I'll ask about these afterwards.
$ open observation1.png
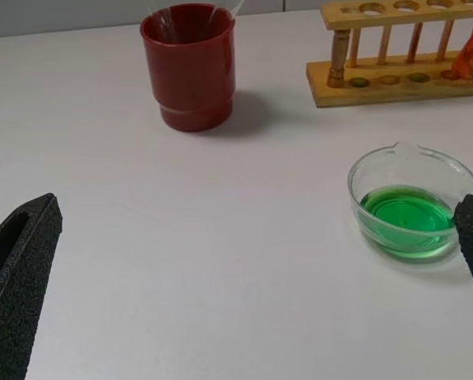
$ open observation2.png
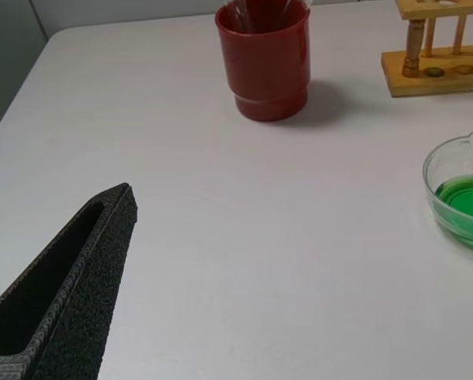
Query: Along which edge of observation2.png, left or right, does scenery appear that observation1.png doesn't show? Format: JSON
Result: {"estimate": "left"}
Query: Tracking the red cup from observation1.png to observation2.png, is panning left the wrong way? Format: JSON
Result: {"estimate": "yes"}
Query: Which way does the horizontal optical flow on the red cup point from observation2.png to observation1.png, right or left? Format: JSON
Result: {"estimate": "left"}
